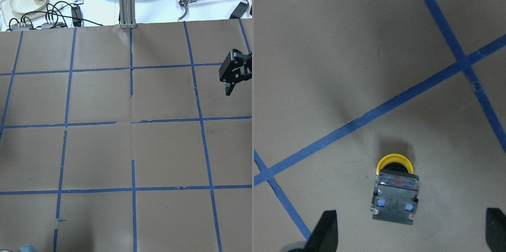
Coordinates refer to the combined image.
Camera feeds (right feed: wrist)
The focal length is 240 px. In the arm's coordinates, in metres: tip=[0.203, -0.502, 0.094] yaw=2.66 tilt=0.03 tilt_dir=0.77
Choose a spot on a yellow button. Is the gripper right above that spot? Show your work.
Yellow button: pixel (394, 195)
Going straight down, the gripper lands at: (407, 192)
Error right in the image ~ -0.009 m
Error up in the image ~ -0.004 m
Image right, in the arm's axes = (cos(yaw), sin(yaw)) = (cos(2.66), sin(2.66)) = (-0.886, 0.463)
Image up, in the arm's axes = (-sin(yaw), cos(yaw)) = (-0.463, -0.886)
Move = error right * image right + error up * image up = -0.009 * (-0.886, 0.463) + (-0.004) * (-0.463, -0.886) = (0.010, -0.001) m
Goal = tip + move = (0.203, -0.502) + (0.010, -0.001) = (0.213, -0.503) m
Length of the move = sqrt(0.010**2 + (-0.001)**2) = 0.010 m
Lined up (within 0.02 m)? 0.010 < 0.02, so yes
